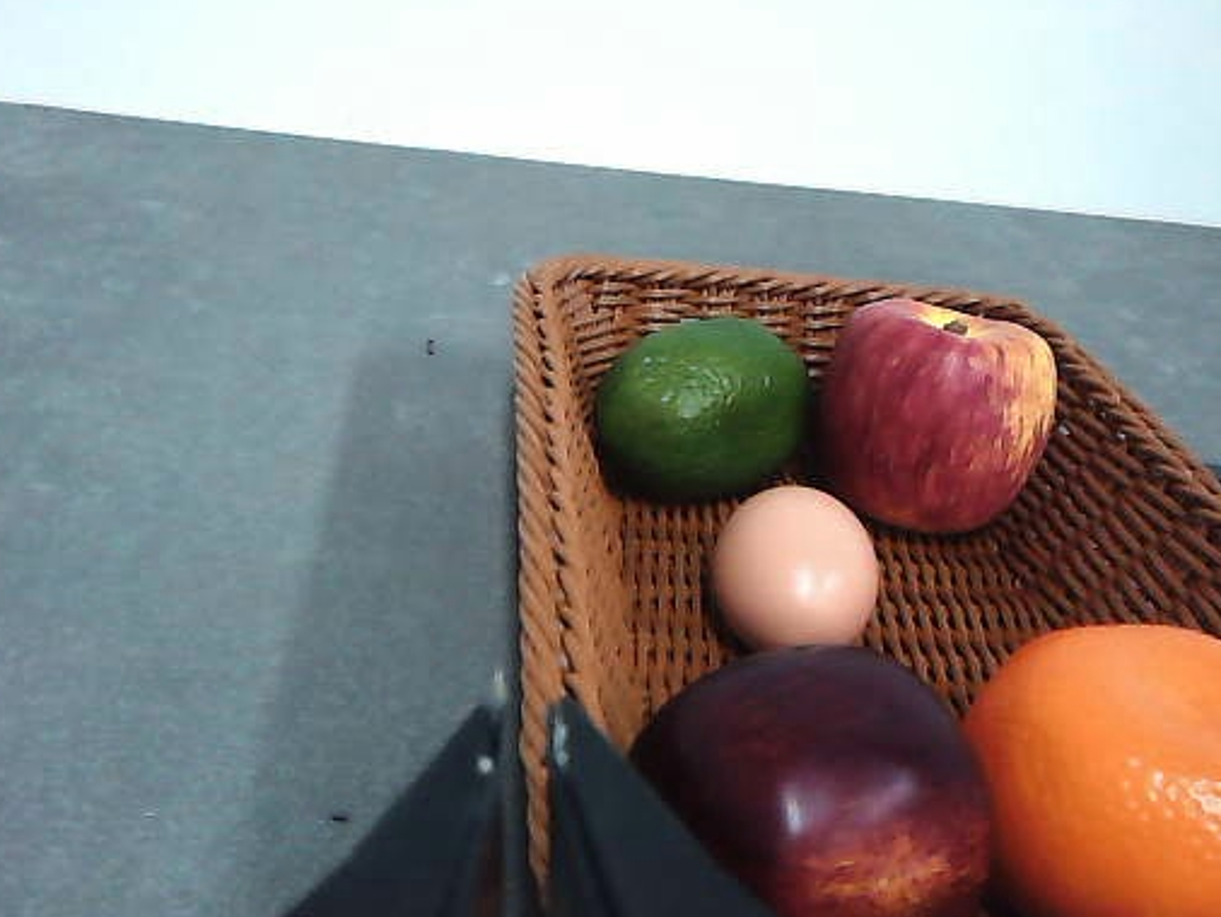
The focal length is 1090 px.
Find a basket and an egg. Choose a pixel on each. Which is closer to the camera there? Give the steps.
Basket: pixel (565, 546), depth ≈ 24.5 cm
Egg: pixel (797, 570), depth ≈ 28.4 cm
Depths: 24.5 < 28.4
Closer: basket
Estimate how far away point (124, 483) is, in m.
0.361
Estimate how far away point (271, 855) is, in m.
0.246
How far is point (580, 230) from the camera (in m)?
0.618
